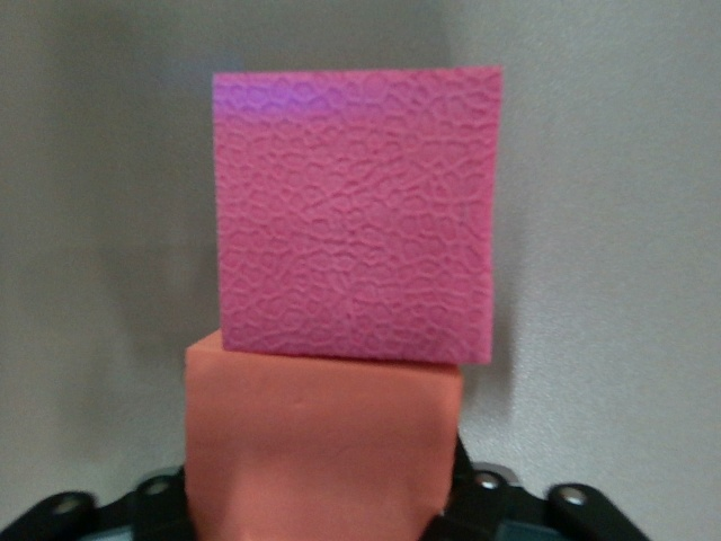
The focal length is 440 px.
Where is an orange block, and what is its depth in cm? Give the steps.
Location: (321, 450)
Endpoints: (186, 435), (455, 438)
Size in pixels = √((455 − 186)² + (438 − 435)²) = 269 px
Physical size ≈ 6.1 cm
Depth = focal length × physical size / size in pixels = 440 × 6.1 / 269 = 10.0 cm
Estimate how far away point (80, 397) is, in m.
0.170
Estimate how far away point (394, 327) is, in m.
0.093
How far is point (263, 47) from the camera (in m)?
0.147
